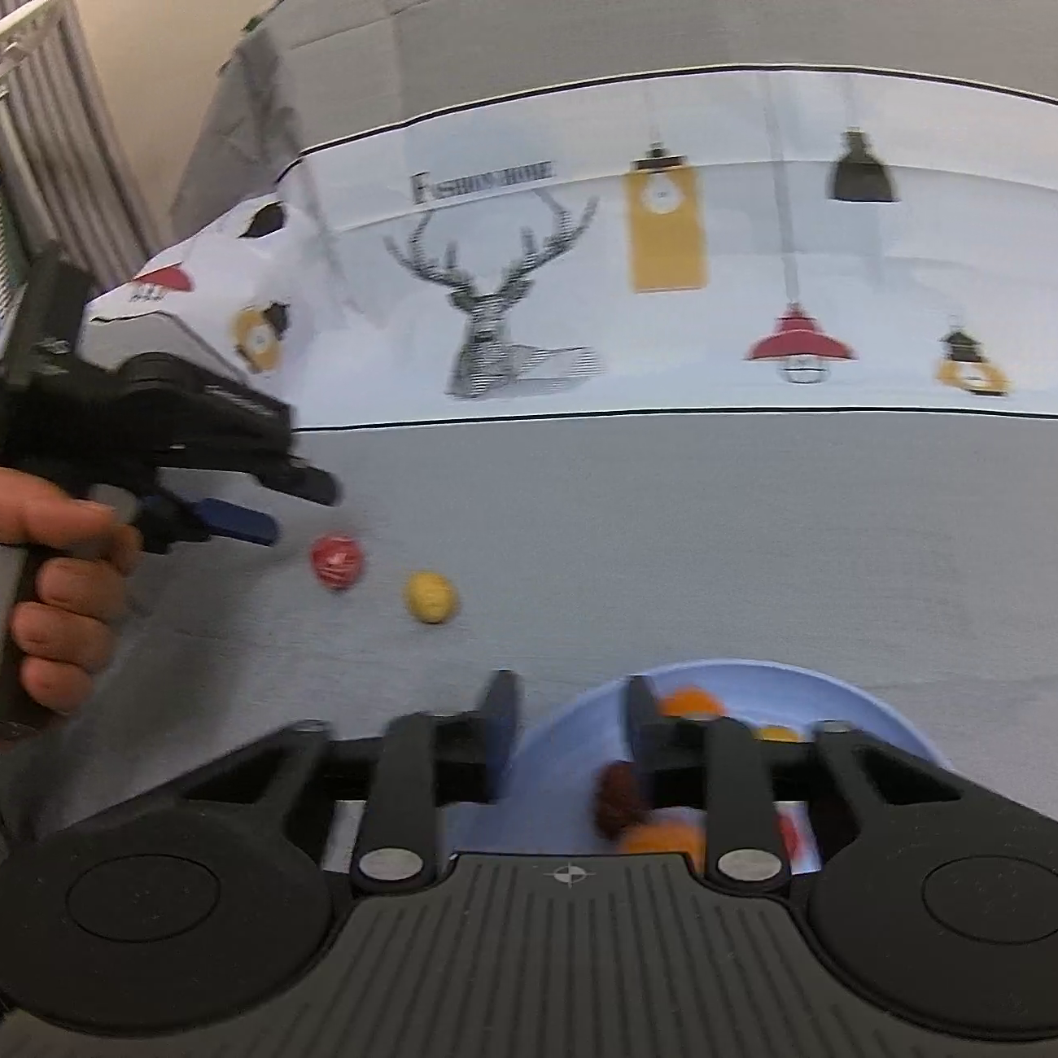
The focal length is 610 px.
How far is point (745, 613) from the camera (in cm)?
28.9
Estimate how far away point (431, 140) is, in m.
0.45
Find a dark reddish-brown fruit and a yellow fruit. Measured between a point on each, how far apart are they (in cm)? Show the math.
Dark reddish-brown fruit: at (618, 797), depth ≈ 22.0 cm
Yellow fruit: at (430, 597), depth ≈ 31.0 cm
Gap across the image ≈ 11.4 cm
Depth gap = 31.0 - 22.0 = 9.0 cm
Straight-line distance = √(gap across the image² + depth gap²) = √(11.4² + 9.0²) = 14.5 cm
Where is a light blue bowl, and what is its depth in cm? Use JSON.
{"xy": [845, 692], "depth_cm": 22.2}
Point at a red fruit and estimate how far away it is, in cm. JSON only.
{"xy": [338, 561], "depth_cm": 33.5}
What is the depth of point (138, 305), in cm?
38.5
